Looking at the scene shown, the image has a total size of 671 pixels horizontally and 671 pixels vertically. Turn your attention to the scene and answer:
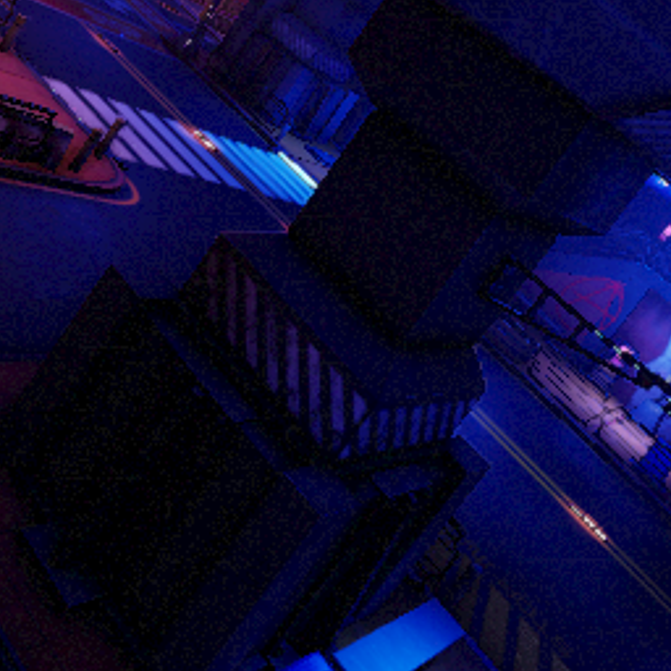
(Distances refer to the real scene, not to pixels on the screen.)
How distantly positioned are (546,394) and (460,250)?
1821 cm

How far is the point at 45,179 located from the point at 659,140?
1363 centimetres

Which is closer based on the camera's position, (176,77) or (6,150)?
(6,150)

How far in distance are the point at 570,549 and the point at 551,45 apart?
45.9 feet

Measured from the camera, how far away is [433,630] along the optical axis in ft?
38.8

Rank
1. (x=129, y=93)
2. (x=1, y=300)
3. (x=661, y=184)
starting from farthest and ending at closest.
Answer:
(x=661, y=184) → (x=129, y=93) → (x=1, y=300)

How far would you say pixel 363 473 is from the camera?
994 cm

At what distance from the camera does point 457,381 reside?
1063 centimetres

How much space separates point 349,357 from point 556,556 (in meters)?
10.6

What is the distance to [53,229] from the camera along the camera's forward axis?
1714 cm

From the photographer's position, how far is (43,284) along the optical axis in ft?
50.4

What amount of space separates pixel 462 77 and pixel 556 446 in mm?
16753

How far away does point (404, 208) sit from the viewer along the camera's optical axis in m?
9.52

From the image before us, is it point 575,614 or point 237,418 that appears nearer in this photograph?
point 237,418

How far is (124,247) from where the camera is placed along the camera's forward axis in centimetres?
1820

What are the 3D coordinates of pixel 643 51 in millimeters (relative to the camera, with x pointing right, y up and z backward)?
(2732, 2523, -6819)

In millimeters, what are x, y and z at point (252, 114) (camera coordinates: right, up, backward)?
(-3091, 8966, -33774)

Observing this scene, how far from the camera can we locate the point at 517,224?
370 inches

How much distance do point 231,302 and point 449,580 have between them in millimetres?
7236

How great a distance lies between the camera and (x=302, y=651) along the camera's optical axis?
1111cm

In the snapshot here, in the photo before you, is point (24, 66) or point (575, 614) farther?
point (24, 66)

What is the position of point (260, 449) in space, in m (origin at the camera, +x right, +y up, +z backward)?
(-0.67, -1.11, -9.35)

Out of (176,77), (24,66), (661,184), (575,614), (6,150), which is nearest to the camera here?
(575,614)
